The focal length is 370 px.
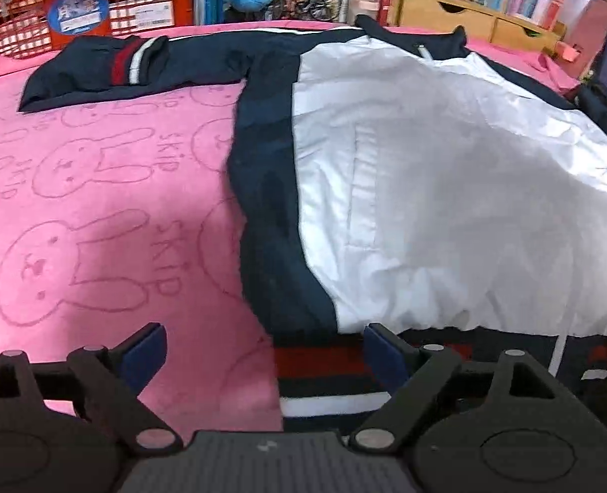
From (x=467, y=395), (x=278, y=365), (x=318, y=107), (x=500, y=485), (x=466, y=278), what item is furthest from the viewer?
(x=318, y=107)

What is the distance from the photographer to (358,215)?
0.211 m

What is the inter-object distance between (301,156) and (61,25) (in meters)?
0.491

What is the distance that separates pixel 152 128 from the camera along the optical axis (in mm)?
277

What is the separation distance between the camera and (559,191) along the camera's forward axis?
0.851ft

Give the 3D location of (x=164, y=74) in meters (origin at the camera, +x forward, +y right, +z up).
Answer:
(0.336, -0.140, 0.178)

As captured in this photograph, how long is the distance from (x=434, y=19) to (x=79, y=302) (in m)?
0.725

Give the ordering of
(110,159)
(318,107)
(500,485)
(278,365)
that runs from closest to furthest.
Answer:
1. (500,485)
2. (278,365)
3. (110,159)
4. (318,107)

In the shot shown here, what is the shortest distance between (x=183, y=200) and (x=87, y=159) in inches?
3.86

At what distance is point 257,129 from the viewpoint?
10.54 inches

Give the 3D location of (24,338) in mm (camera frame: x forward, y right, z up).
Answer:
(147, -140, -48)

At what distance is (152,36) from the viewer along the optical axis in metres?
0.449

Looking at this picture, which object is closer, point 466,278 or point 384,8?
point 466,278

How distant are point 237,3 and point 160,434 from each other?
58.0 cm

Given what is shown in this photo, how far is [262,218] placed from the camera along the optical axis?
204mm

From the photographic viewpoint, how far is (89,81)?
30.6cm

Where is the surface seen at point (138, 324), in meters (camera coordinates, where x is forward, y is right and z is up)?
(0.164, -0.078, -0.038)

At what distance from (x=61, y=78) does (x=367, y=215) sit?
1.075ft

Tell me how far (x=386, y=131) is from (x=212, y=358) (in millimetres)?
215

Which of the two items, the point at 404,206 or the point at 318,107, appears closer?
the point at 404,206

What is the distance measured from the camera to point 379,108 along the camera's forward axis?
1.016ft

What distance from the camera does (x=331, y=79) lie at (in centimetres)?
34.9
